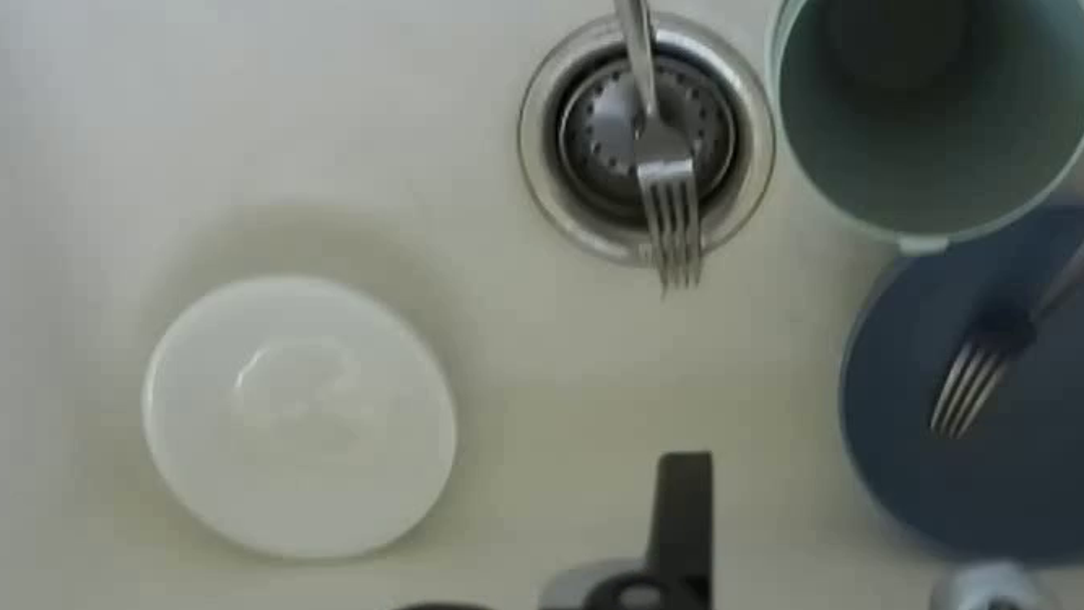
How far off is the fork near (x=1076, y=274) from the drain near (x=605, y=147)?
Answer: Close to 20.9 centimeters.
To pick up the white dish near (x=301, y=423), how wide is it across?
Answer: Just about 13.7 centimeters.
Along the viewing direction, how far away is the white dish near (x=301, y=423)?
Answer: I'd say 53.8 centimeters.
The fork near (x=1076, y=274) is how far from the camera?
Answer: Somewhere near 47.5 centimeters.
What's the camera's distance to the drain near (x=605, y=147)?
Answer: Depth: 52.8 centimeters.
